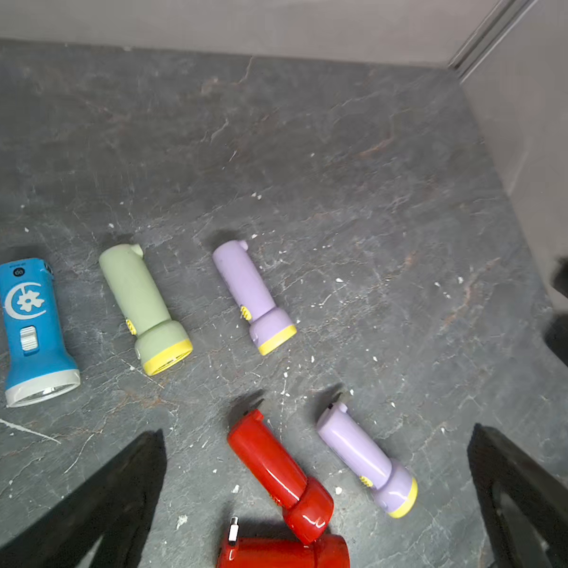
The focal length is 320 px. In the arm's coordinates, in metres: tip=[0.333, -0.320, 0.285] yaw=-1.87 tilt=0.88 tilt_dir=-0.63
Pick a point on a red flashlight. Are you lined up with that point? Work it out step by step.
Red flashlight: pixel (297, 492)
Where the gripper would land if lowered vertically: (224, 409)
Error right in the image ≈ 0.070 m
Error up in the image ≈ -0.068 m
Image right, in the arm's axes = (cos(yaw), sin(yaw)) = (cos(-1.87), sin(-1.87)) = (-0.295, -0.956)
Image up, in the arm's axes = (-sin(yaw), cos(yaw)) = (0.956, -0.295)
Move = error right × image right + error up × image up = 0.070 × (-0.295, -0.956) + (-0.068) × (0.956, -0.295) = (-0.086, -0.047) m
Goal = tip + move = (0.333, -0.320) + (-0.086, -0.047) = (0.247, -0.367) m
Length of the move = √((-0.086)² + (-0.047)²) = 0.098 m
Lined up (within 0.02 m)? 0.098 ≥ 0.02, so no
